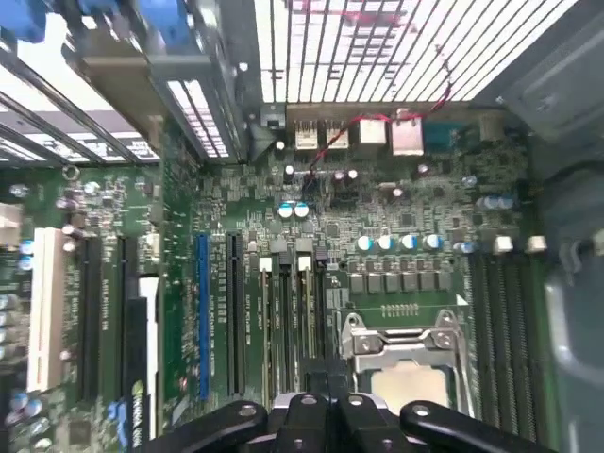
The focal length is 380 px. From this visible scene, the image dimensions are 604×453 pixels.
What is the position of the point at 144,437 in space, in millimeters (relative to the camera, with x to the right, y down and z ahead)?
(-59, 78, 140)

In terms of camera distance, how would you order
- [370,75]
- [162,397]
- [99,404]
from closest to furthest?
1. [162,397]
2. [370,75]
3. [99,404]

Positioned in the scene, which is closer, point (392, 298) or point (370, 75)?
point (370, 75)

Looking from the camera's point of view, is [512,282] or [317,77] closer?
[317,77]

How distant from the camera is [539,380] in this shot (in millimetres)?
217

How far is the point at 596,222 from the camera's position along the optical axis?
190 mm

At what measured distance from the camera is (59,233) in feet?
0.675

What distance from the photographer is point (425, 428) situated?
100 mm

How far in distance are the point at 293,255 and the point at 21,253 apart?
153mm

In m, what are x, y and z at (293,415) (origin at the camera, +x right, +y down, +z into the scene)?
(-0.002, 0.051, 0.104)

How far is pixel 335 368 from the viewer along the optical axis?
0.484 ft

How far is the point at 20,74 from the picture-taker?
126 mm

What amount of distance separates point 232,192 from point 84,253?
0.089 meters

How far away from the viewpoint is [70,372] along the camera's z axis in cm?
20.5

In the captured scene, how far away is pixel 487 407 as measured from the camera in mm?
214

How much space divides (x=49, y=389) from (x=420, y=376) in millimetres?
206

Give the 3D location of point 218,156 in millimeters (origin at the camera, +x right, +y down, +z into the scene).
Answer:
(-46, -43, 211)

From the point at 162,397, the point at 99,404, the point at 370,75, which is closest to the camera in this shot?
the point at 162,397

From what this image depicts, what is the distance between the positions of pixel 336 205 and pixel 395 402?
11.7cm

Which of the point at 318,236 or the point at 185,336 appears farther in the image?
the point at 318,236

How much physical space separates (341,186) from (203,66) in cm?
12.1

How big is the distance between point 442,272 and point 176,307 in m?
0.151

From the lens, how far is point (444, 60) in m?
0.160
